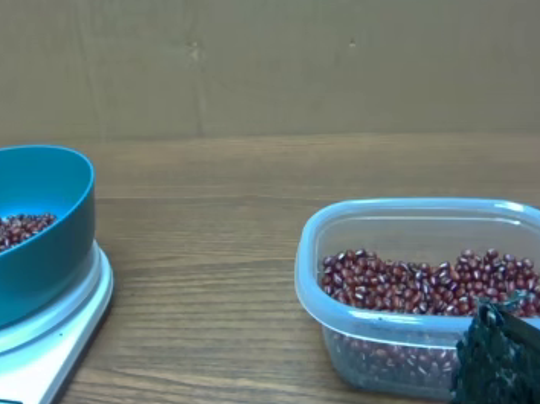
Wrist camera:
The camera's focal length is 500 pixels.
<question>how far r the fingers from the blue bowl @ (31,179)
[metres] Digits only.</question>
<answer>0.357</answer>
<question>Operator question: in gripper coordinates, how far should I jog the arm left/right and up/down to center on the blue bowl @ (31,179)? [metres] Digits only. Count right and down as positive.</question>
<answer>(-0.167, 0.123)</answer>
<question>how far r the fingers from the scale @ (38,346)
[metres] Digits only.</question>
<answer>0.267</answer>
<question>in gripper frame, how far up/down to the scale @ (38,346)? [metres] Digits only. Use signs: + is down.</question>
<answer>0.175</answer>
